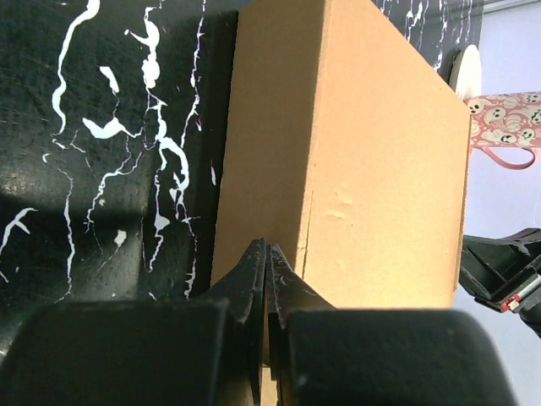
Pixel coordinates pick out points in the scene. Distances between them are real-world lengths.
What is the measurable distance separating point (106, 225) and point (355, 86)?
135 millimetres

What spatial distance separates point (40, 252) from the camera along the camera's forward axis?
12.4 centimetres

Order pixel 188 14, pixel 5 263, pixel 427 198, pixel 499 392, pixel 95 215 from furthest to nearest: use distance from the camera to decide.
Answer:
pixel 427 198
pixel 188 14
pixel 95 215
pixel 5 263
pixel 499 392

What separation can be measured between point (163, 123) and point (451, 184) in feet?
0.82

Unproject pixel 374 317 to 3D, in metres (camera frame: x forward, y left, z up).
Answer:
(0.033, -0.010, -0.011)

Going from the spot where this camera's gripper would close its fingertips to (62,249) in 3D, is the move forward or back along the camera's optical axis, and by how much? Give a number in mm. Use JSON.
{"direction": "back", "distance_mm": 19}

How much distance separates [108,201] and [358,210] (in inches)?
4.82

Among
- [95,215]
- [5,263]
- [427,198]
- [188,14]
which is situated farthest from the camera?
[427,198]

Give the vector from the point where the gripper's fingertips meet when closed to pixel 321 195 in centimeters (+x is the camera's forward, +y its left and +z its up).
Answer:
(0.3, -2.5, 2.4)

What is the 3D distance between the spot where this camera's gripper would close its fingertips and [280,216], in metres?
0.02

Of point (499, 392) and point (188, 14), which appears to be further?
point (188, 14)

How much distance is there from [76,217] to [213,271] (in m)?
0.08

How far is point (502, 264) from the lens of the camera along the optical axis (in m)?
0.34

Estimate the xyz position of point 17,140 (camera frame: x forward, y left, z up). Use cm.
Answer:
(11.5, 9.0, 2.3)

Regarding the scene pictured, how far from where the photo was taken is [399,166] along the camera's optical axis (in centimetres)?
21.0

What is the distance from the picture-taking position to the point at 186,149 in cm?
16.8

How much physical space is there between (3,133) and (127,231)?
59mm

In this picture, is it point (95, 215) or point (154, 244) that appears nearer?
point (95, 215)

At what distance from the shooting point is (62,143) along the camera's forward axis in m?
0.13

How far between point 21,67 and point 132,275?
9.3 cm

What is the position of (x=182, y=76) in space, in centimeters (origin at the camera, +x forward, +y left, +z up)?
(16.1, 4.4, 6.4)

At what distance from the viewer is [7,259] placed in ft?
0.38

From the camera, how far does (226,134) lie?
7.14 inches

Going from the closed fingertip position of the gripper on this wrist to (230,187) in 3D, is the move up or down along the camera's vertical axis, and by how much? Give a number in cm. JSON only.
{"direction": "up", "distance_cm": 2.9}

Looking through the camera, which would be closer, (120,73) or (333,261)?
(120,73)

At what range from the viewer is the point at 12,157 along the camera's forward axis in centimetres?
11.4

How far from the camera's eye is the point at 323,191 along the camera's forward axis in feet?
0.50
